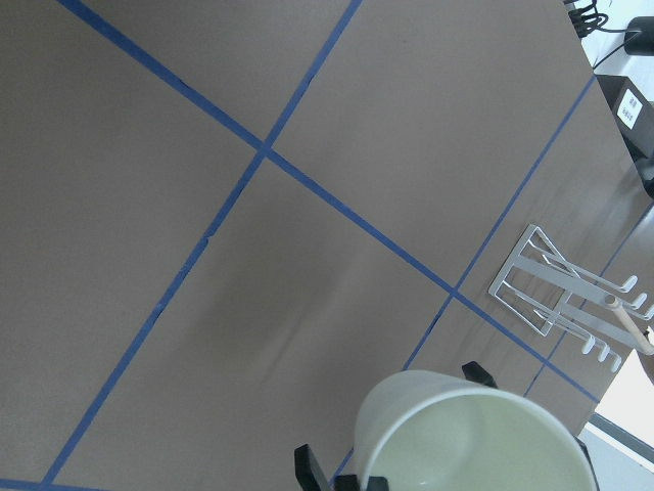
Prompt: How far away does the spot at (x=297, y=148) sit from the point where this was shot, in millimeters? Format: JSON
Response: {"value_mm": 486}

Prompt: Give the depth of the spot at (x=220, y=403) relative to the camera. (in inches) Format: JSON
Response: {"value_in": 21}

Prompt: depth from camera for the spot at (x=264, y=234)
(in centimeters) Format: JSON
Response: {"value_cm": 50}

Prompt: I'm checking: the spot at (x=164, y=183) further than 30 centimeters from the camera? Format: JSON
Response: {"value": true}

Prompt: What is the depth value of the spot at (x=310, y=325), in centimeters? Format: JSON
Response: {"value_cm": 58}

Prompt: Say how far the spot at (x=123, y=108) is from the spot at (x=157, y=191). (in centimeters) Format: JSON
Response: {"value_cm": 7}

